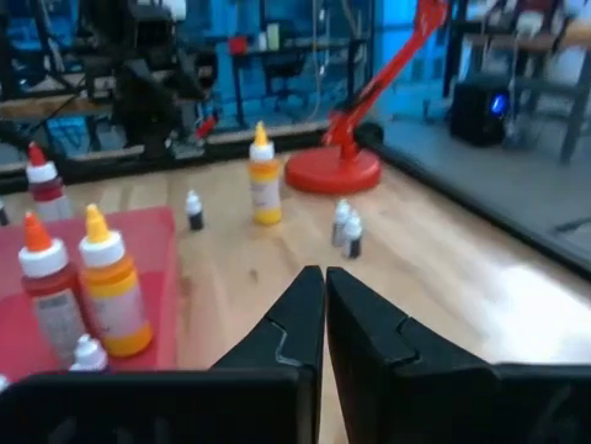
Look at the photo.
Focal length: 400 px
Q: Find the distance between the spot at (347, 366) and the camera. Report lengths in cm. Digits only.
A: 8.1
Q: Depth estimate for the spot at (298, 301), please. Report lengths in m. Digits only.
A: 0.082
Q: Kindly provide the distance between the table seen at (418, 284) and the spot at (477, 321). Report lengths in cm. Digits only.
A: 6.3
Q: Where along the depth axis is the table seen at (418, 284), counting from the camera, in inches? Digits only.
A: 14.8
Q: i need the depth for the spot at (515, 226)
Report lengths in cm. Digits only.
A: 44.0
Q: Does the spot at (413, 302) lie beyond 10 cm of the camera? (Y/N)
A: Y
